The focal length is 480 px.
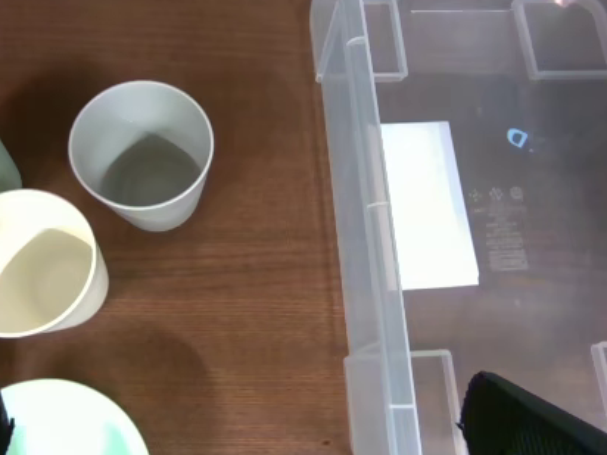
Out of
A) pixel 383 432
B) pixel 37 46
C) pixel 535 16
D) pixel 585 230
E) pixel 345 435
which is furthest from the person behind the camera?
pixel 535 16

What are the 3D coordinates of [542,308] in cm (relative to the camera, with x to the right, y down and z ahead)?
(16.5, 5.7, 35.5)

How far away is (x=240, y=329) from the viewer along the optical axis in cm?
31.5

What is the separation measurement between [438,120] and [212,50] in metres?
0.182

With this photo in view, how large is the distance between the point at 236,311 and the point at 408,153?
0.171 m

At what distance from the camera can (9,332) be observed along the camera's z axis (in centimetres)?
22.3

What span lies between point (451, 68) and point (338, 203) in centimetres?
15.4

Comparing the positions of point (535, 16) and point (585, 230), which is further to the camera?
point (535, 16)

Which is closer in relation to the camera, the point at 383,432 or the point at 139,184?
the point at 383,432

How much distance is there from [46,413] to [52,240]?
0.105 metres

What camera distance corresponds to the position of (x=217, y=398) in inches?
11.82

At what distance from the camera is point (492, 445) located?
3.55 inches

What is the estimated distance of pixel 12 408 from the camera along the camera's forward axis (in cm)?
24.6

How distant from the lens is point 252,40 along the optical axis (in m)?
0.378

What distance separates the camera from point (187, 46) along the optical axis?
36.7 centimetres

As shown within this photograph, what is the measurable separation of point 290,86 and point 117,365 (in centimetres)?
24.0

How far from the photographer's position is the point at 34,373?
283 mm

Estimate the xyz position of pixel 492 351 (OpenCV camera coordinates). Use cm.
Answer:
(12.6, 8.4, 34.0)

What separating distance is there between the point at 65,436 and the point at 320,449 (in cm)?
15.8

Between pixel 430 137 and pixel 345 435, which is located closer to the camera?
pixel 345 435

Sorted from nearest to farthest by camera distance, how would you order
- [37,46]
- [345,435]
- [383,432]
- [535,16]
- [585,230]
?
1. [383,432]
2. [345,435]
3. [37,46]
4. [585,230]
5. [535,16]

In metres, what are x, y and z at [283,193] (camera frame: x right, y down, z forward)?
(-0.015, -0.024, 0.346)

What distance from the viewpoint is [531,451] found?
0.080 metres
